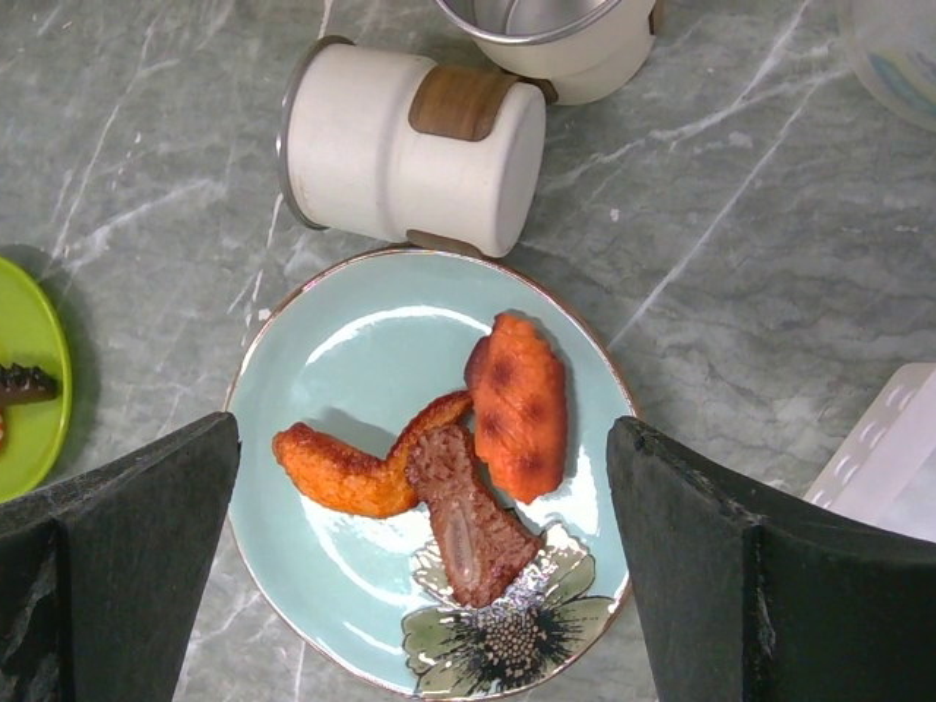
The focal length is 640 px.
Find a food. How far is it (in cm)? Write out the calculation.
Position in the image: (487, 547)
Edges: (415, 445), (508, 585)
Apparent size = √((508 − 415)² + (585 − 445)²) = 168 px
Real size ≈ 7.1 cm
Depth = focal length × real size ÷ apparent size = 640 × 7.1 ÷ 168 = 27.0 cm
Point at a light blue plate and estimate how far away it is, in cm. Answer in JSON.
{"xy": [359, 351], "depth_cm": 29.6}
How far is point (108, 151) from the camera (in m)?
0.358
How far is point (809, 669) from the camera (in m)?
0.066
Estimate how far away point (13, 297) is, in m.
0.380
